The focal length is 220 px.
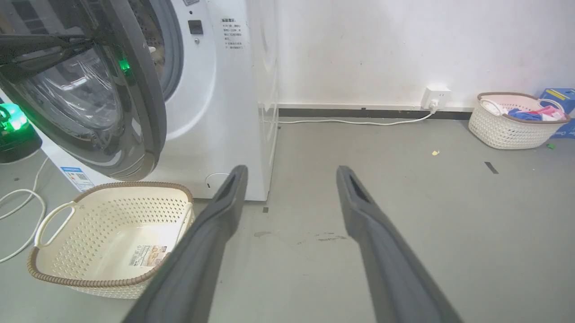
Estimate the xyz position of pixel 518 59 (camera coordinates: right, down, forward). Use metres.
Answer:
(0.950, -0.413, 0.842)

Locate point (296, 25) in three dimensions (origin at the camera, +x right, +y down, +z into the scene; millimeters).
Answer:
(38, -506, 814)

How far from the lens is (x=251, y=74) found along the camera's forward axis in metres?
0.40

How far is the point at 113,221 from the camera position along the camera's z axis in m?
0.59

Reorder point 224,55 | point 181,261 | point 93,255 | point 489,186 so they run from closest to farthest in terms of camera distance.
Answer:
point 181,261
point 224,55
point 93,255
point 489,186

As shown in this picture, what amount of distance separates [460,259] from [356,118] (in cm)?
68.3

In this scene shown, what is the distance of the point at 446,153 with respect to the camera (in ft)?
2.81

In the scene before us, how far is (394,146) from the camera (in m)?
0.90

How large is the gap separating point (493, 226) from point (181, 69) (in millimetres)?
910

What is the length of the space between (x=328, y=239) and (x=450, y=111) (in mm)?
891

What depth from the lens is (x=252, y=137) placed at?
498 millimetres

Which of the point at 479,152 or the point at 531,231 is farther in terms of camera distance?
the point at 479,152

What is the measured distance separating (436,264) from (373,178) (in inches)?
12.12

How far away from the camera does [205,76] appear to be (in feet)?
1.41

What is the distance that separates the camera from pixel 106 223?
1.884 ft

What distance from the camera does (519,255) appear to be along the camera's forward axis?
0.55m

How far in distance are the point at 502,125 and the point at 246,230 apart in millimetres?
1017

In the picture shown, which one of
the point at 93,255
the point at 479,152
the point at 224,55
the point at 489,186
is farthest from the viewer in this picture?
the point at 479,152

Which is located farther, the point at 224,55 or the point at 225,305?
the point at 225,305

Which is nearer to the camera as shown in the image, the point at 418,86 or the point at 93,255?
the point at 93,255

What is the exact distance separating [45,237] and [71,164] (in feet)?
0.73

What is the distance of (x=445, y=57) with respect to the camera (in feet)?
2.84

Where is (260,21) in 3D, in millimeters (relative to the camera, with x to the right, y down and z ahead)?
(-54, -293, 456)
